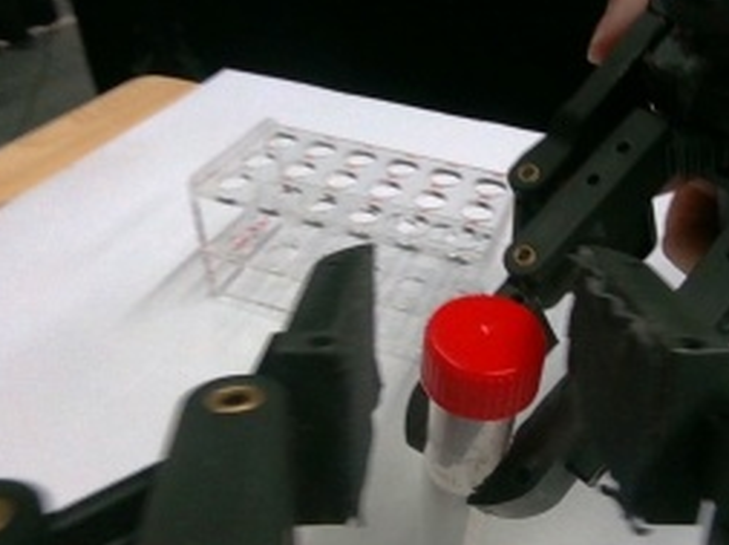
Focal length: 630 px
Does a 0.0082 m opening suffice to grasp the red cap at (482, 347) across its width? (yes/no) No.
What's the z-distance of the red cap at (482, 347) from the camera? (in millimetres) 105 mm from the camera.
